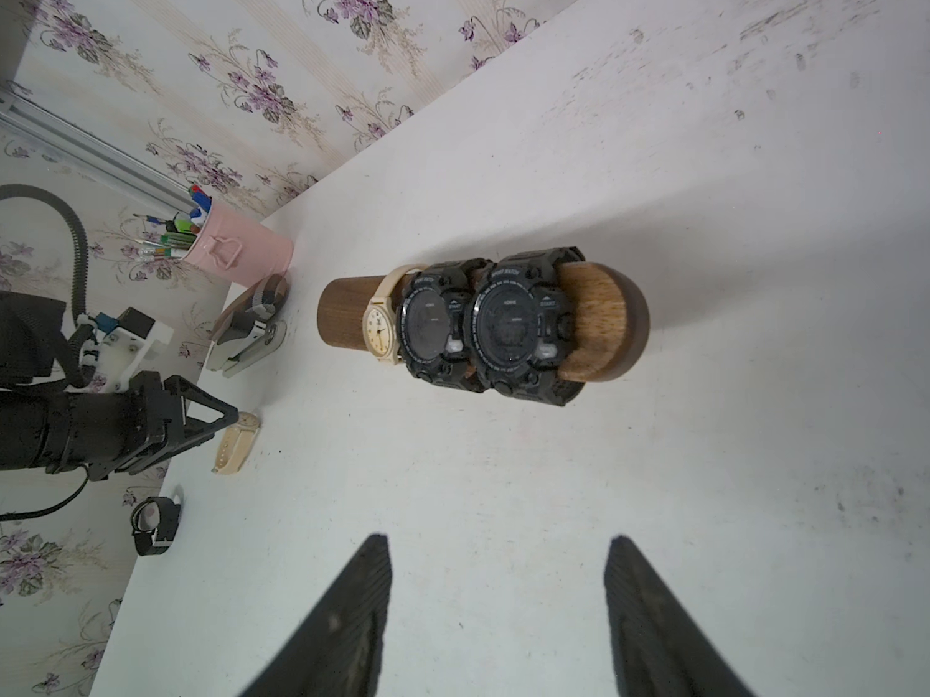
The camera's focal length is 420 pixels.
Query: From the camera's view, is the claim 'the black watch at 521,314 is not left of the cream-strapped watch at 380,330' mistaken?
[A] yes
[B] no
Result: [B] no
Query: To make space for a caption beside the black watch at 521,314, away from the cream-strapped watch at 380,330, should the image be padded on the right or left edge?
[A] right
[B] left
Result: [A] right
